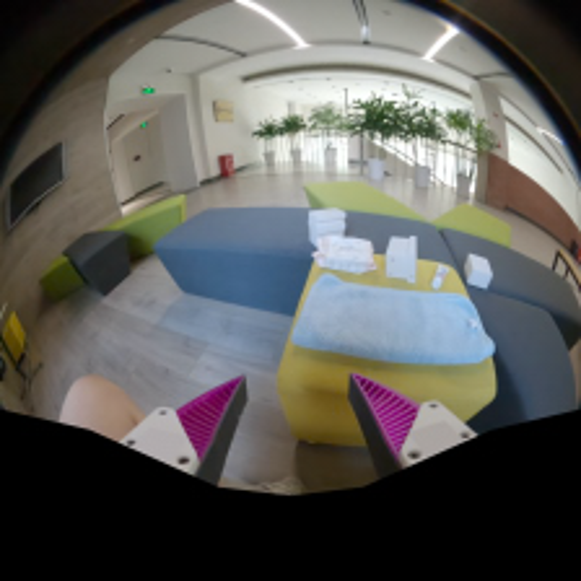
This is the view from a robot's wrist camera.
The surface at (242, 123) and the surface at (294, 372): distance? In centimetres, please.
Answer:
632.3cm
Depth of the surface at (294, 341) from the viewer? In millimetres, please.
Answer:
367mm
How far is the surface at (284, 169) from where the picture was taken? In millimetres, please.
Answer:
4732mm
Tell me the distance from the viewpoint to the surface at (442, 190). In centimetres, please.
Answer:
314.3cm
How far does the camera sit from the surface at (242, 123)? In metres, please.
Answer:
4.624m
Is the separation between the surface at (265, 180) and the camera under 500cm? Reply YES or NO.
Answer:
YES
